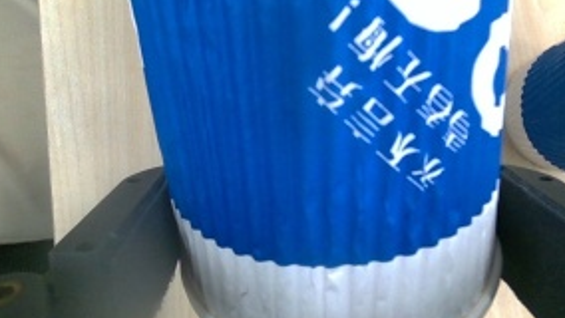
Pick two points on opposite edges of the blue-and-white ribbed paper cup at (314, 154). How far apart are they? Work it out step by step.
Physical size ≈ 5.3 cm
Edge pixels: (164, 154), (498, 154)
Size in the image = 498 - 164 = 334 px
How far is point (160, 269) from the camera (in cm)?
8.3
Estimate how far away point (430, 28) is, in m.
0.052
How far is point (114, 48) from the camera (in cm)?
18.7
